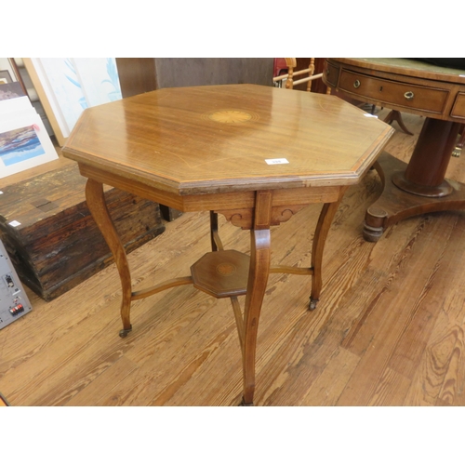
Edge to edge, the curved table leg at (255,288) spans 0.040 m.
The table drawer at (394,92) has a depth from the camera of 1.631 m.
